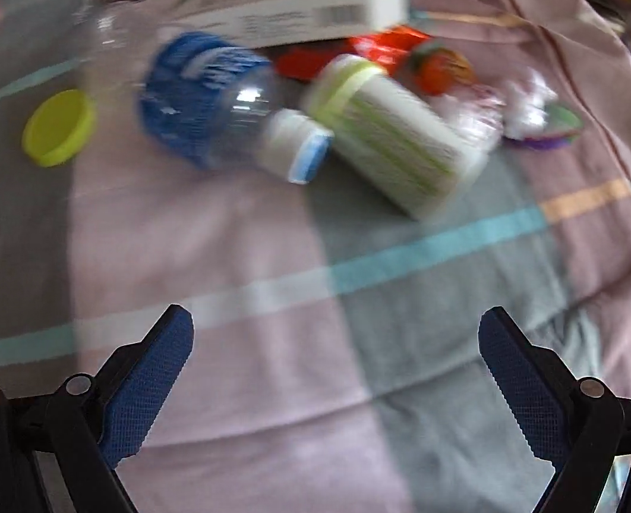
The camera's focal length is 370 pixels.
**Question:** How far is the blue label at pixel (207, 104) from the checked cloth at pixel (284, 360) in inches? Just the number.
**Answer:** 4.6

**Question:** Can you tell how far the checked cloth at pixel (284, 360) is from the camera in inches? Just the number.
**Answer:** 6.4

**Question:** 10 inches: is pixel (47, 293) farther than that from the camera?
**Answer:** no

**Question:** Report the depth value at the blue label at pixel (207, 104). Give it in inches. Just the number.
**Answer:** 5.5

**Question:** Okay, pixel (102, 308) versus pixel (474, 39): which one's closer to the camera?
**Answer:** pixel (102, 308)

